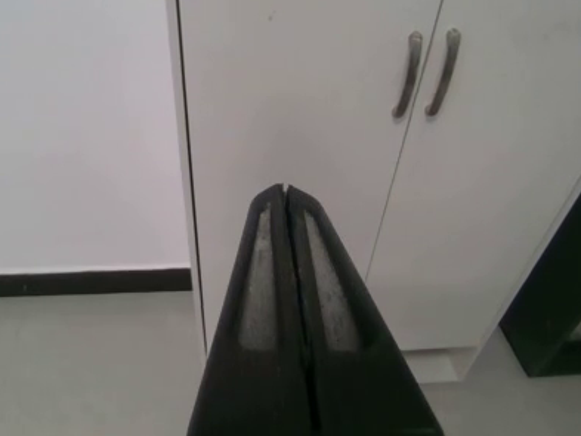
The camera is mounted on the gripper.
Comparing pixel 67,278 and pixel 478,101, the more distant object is pixel 67,278.
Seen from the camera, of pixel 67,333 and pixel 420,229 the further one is pixel 67,333.
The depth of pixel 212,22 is 459mm.
